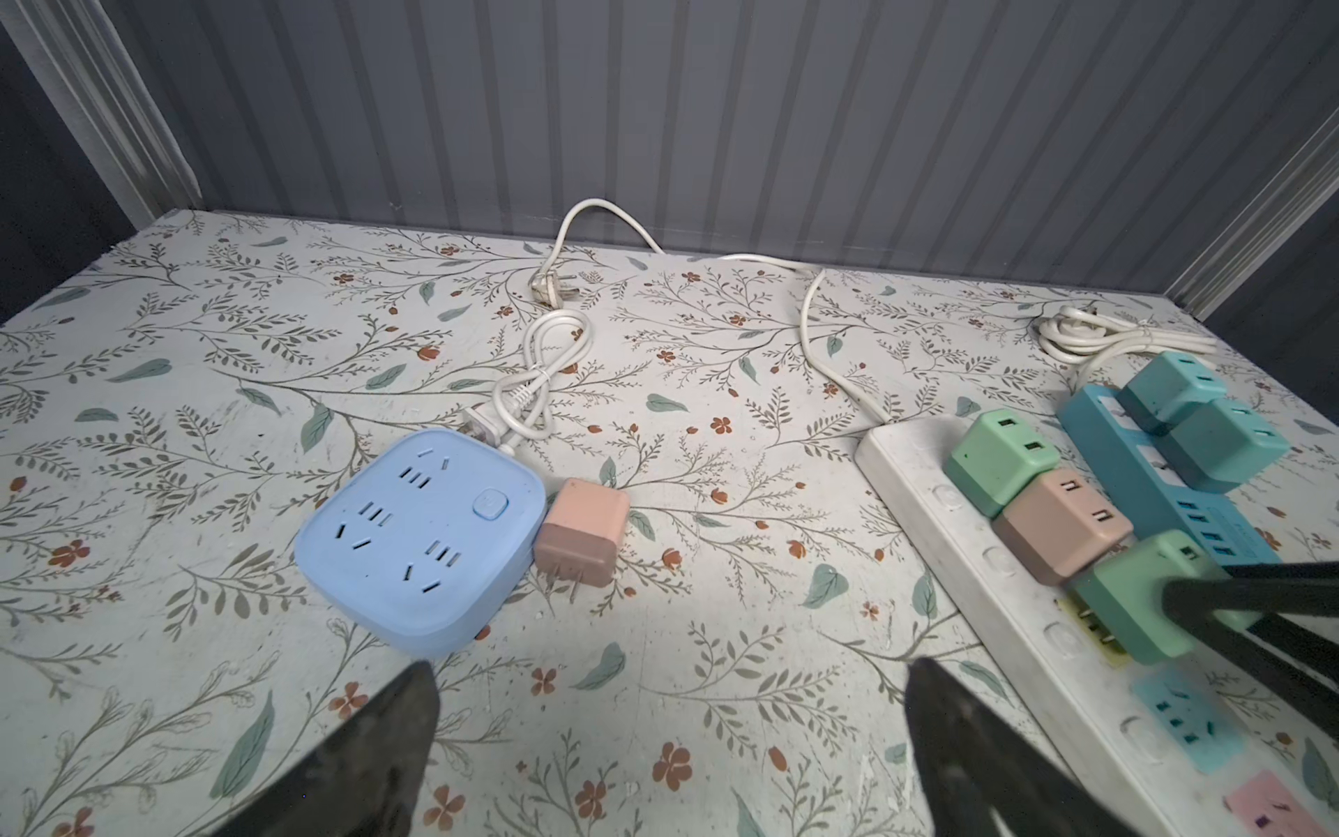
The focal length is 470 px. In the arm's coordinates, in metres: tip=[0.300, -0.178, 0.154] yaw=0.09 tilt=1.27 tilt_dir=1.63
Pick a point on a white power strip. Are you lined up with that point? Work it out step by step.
White power strip: at (1123, 757)
Spot straight below the gripper: (623, 820)
Gap right in the image ~ 0.211 m
Gap up in the image ~ 0.017 m
Image right, in the arm's axes = (cos(yaw), sin(yaw)) = (cos(0.09), sin(0.09)) = (0.996, 0.090)
Image up, in the arm's axes = (-sin(yaw), cos(yaw)) = (-0.090, 0.996)
Move = gap right * image right + gap up * image up = 0.211 * (0.996, 0.090) + 0.017 * (-0.090, 0.996) = (0.209, 0.036) m
New position = tip + move = (0.300, -0.178) + (0.209, 0.036) = (0.509, -0.142) m
Length of the move = sqrt(0.209**2 + 0.036**2) = 0.212 m
Lined up (within 0.02 m)? 0.212 >= 0.02, so no
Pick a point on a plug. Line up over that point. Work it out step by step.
Plug: at (1001, 455)
Spot straight below the gripper: (623, 820)
Gap right in the image ~ 0.196 m
Gap up in the image ~ 0.141 m
Image right, in the arm's axes = (cos(yaw), sin(yaw)) = (cos(0.09), sin(0.09)) = (0.996, 0.090)
Image up, in the arm's axes = (-sin(yaw), cos(yaw)) = (-0.090, 0.996)
Move = gap right * image right + gap up * image up = 0.196 * (0.996, 0.090) + 0.141 * (-0.090, 0.996) = (0.183, 0.158) m
New position = tip + move = (0.300, -0.178) + (0.183, 0.158) = (0.483, -0.020) m
Length of the move = sqrt(0.183**2 + 0.158**2) = 0.242 m
Lined up to begin with (within 0.02 m)? 0.242 >= 0.02, so no
